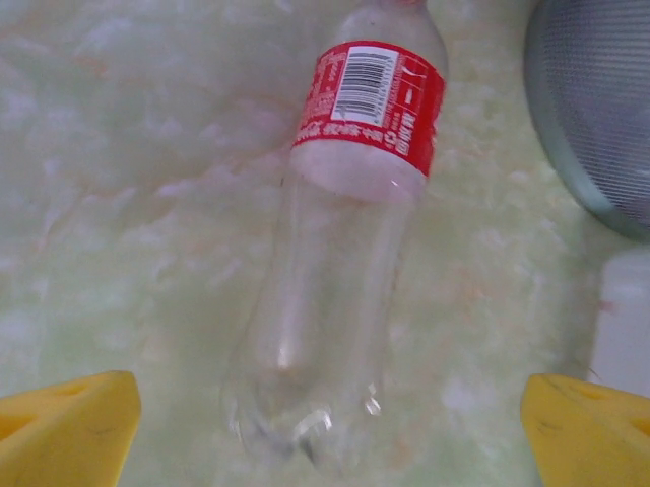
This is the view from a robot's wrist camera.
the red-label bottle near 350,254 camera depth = 21 centimeters
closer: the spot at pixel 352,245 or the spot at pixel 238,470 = the spot at pixel 238,470
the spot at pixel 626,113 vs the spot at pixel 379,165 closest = the spot at pixel 379,165
